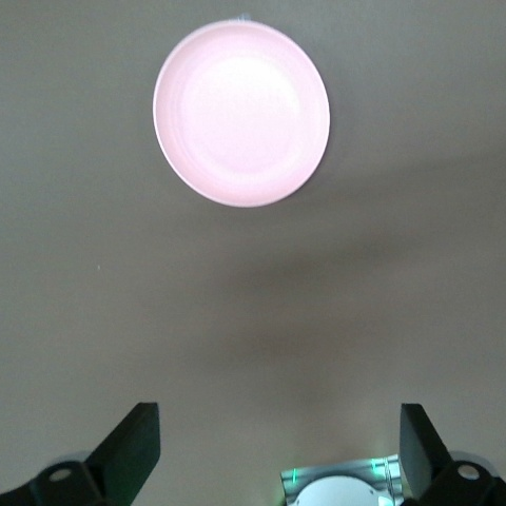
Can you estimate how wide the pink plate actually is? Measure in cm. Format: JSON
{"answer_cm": 19.5}
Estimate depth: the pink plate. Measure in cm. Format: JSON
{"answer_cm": 46.8}
